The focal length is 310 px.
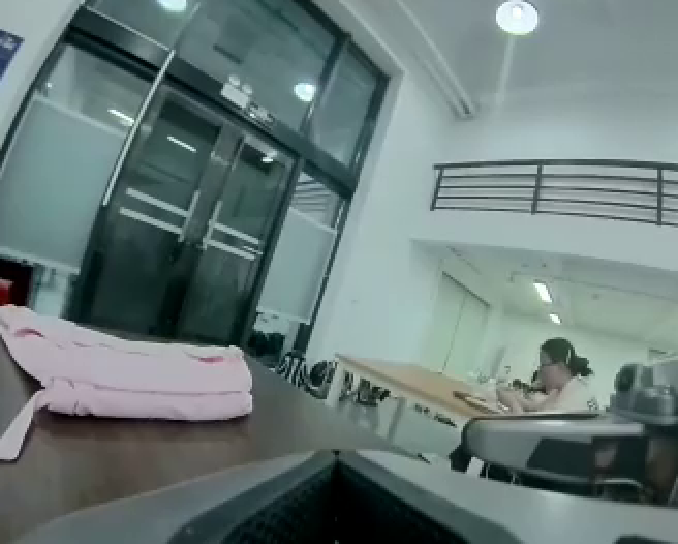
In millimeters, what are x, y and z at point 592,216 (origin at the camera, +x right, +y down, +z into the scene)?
(3000, -707, 3149)

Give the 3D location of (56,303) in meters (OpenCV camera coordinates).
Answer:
(-2.347, 0.220, 2.054)

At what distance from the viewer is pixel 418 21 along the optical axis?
349.8cm

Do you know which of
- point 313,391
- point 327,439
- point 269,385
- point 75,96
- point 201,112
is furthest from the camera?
point 313,391

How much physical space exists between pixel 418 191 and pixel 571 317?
4816 millimetres

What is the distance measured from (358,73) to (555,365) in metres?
4.30

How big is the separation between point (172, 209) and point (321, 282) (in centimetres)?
201.5

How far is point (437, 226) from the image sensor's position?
446.2 cm

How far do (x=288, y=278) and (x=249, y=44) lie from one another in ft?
8.75

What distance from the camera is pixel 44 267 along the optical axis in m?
1.97

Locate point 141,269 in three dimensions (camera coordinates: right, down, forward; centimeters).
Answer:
(-173.9, -3.9, 248.3)

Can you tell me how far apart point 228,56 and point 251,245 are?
2.00 metres

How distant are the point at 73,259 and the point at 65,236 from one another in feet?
0.65

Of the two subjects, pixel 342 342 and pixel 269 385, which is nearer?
pixel 269 385

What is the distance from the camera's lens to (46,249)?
76.93 inches

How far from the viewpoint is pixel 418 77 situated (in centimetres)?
434.0

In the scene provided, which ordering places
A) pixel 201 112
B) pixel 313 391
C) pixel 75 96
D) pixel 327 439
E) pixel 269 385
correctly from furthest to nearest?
pixel 313 391 → pixel 201 112 → pixel 75 96 → pixel 269 385 → pixel 327 439

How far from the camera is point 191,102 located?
2.57m

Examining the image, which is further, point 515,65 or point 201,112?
point 515,65

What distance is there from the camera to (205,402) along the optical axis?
0.51 meters

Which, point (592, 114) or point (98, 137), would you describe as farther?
point (592, 114)

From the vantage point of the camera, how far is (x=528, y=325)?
22.987ft

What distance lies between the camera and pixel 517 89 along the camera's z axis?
428.5cm
